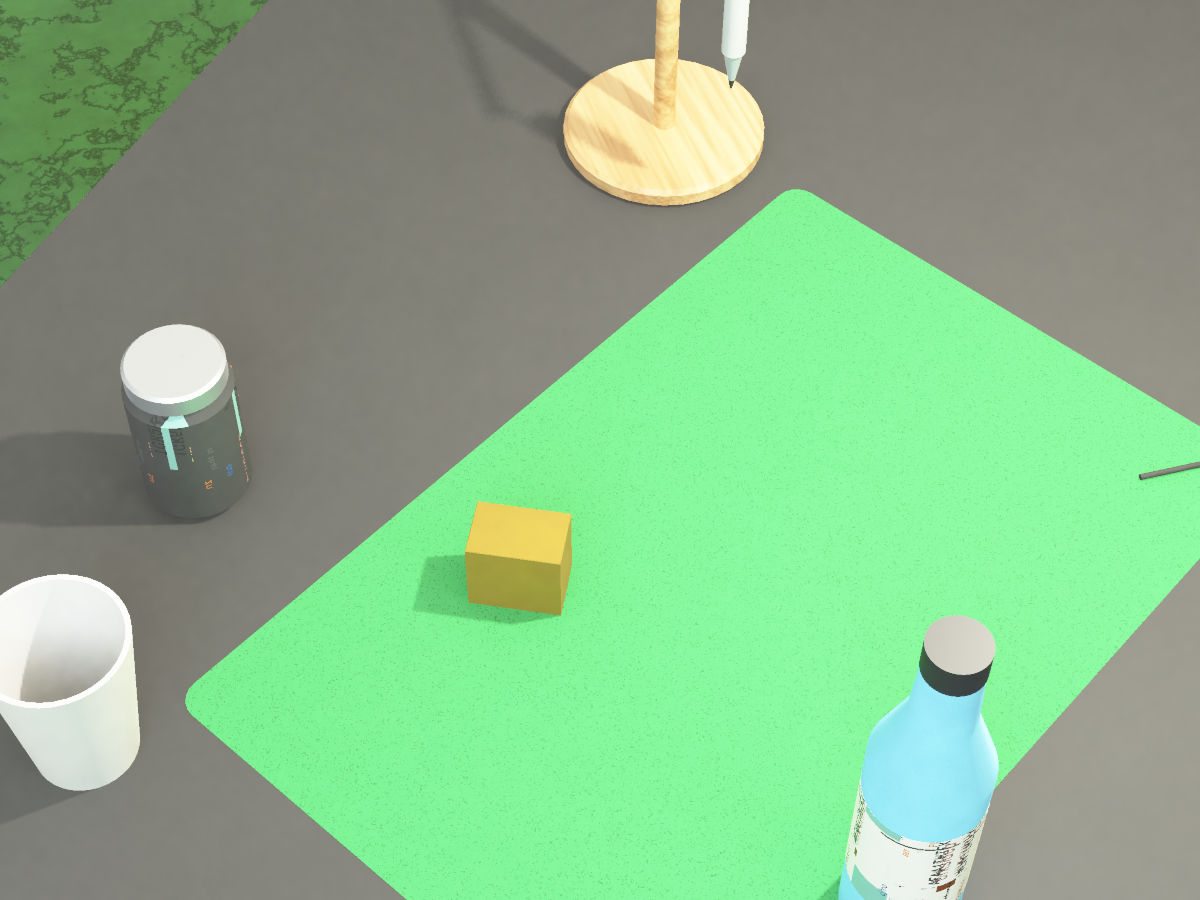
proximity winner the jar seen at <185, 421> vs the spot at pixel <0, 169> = jar seen at <185, 421>
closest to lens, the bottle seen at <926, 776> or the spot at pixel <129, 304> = bottle seen at <926, 776>
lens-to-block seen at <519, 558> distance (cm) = 115.7
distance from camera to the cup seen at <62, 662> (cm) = 112.7
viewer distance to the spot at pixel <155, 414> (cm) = 116.0
